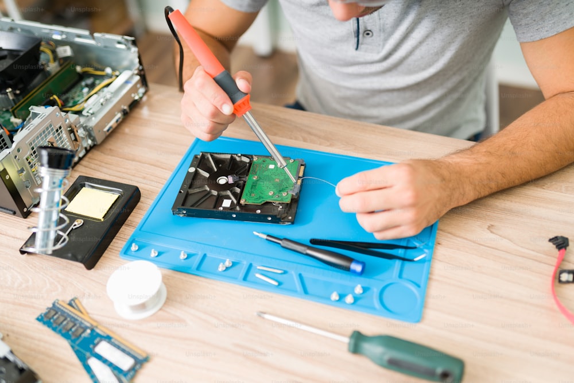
So is the black cable of soldering iron further from the camera than 50 inches, would you say? Write 1 for yes and 0 for no. Answer: 0
how much farther is the point at <388, 35> compared to the tweezers at <366, 248> Answer: About 7.6 inches further away.
Is the separation between the hard disk drive and the camera under 77 inches? Write 1 for yes and 0 for no. Answer: 1
Quick one: depth of the black plastic component at <94, 228>? Answer: It's 30.7 inches away.
